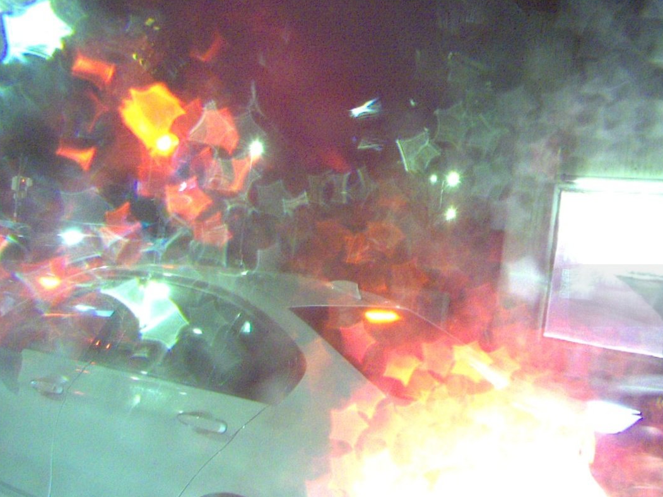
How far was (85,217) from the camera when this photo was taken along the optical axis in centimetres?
5117

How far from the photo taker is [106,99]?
228ft

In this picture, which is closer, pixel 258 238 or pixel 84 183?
pixel 84 183

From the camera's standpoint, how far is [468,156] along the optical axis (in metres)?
36.8

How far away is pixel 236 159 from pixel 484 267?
62596 mm

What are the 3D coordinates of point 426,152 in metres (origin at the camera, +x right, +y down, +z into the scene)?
(5.88, -5.70, 38.38)

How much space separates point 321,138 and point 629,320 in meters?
20.6

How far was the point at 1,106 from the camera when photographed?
26512mm

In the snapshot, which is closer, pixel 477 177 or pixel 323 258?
pixel 477 177

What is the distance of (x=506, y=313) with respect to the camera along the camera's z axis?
1110 centimetres

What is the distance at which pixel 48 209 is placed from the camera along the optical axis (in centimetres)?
5063

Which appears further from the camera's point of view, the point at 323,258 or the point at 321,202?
the point at 323,258

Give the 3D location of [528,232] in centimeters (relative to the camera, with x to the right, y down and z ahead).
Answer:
(355, -28, 1097)

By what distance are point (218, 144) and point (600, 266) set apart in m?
69.7

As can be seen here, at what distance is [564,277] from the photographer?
10.5m

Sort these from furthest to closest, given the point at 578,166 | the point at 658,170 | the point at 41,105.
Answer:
the point at 41,105
the point at 578,166
the point at 658,170

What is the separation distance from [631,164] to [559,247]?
1737 millimetres

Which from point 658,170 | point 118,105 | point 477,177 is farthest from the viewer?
point 118,105

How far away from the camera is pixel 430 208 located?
124 ft

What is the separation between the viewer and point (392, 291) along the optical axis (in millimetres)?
15395

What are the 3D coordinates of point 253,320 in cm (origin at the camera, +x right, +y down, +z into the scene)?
(-32, 28, 256)

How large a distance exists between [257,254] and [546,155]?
59.7 meters

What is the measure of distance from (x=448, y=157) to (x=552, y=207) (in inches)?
1017
